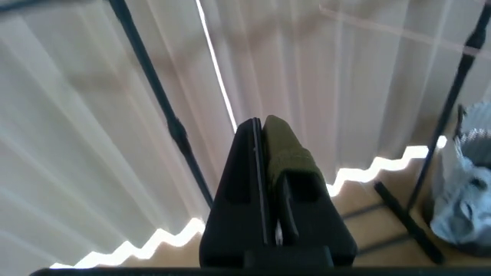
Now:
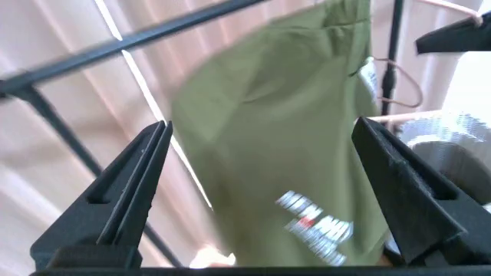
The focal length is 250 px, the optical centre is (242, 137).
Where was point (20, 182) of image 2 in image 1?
[83, 104]
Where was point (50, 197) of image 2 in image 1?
[106, 124]
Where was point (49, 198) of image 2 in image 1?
[105, 126]
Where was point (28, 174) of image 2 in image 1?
[91, 97]
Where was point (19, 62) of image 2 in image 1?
out of view
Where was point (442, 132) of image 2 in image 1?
out of view
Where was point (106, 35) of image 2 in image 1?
out of view
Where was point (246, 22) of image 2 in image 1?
out of view
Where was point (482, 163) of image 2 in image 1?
out of view
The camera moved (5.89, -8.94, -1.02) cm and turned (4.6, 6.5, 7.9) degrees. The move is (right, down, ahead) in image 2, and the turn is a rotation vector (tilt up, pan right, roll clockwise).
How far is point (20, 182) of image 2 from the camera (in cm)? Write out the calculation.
Match in image 1: (83, 104)
Lens distortion: small
Corrected for the turn = (83, 104) rotated by (-4.6, -6.5, -7.9) degrees = (39, 148)
Shift in y = 148 - 182 = -34 px
Pixels from centre = 148 - 137 = 11 px
Depth = (focal length * move down - pixels from centre * move ahead) / shift = (250 * (-8.94) - 11 * (-1.02)) / (-34) = (-2235 - (-11.22)) / (-34) = -2223.78 / (-34) = 65.4 cm
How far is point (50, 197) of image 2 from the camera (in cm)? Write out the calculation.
Match in image 1: (106, 124)
Lens distortion: small
Corrected for the turn = (106, 124) rotated by (-4.6, -6.5, -7.9) degrees = (67, 166)
Shift in y = 166 - 197 = -31 px
Pixels from centre = 166 - 137 = 29 px
Depth = (focal length * move down - pixels from centre * move ahead) / shift = (250 * (-8.94) - 29 * (-1.02)) / (-31) = (-2235 - (-29.58)) / (-31) = -2205.42 / (-31) = 71.1 cm
